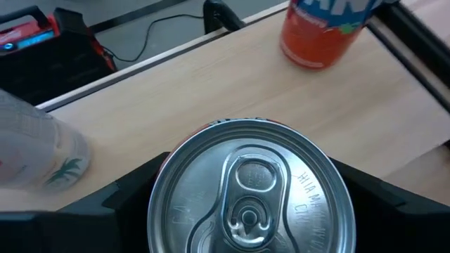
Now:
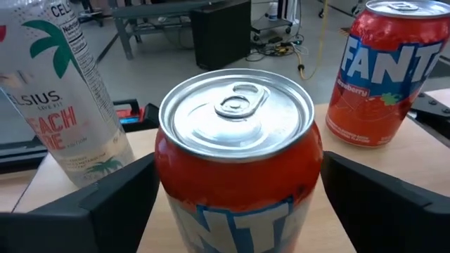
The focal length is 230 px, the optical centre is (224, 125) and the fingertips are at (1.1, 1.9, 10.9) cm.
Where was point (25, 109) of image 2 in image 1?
out of view
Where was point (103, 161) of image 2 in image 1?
[57, 169]
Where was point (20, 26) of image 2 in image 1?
out of view
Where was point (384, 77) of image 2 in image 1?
[346, 9]
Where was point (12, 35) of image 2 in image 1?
out of view
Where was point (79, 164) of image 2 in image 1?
[33, 185]
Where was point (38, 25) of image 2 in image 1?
out of view
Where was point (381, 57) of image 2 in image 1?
out of view
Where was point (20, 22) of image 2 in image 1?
out of view
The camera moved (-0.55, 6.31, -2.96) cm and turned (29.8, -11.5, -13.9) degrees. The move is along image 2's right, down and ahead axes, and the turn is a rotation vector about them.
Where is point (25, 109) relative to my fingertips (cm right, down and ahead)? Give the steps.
Same point in image 1: out of view, so can't triangulate
Depth ≈ 14.9 cm
Right of the camera ≈ -13.1 cm
Down from the camera ≈ -1.1 cm
From the fingertips = (right, down, depth) − fingertips = (-13.1, -1.1, 14.9) − (1.1, 1.9, 10.9) = (-14.2, -3.0, 4.0) cm
Would the fingertips close on that exact spot? no
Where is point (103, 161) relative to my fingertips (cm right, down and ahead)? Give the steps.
Same point in image 1: (57, 169)
Lens distortion: small
With the camera's turn undone = (57, 169) rotated by (-29.8, 11.5, 13.9) degrees = (73, 258)
Disparity in y = 258 − 161 = 97 px
Pixels from centre = 258 − 125 = 133 px
Depth = (focal length × move down − pixels from centre × move ahead) ÷ disparity = (230 × 6.31 − 133 × (-2.96)) ÷ 97 = (1451.3 − (-393.68)) ÷ 97 = 1844.98 ÷ 97 = 19.0 cm
Right of the camera = (x − centre x) × depth ÷ focal length = (103 − 224) × 19.0 ÷ 230 = -10.0 cm
Down from the camera = (y − centre y) × depth ÷ focal length = (161 − 125) × 19.0 ÷ 230 = 3.0 cm
From the fingertips = (right, down, depth) − fingertips = (-10.0, 3.0, 19.0) − (1.1, 1.9, 10.9) = (-11.1, 1.1, 8.1) cm
Would the fingertips close on that exact spot? no
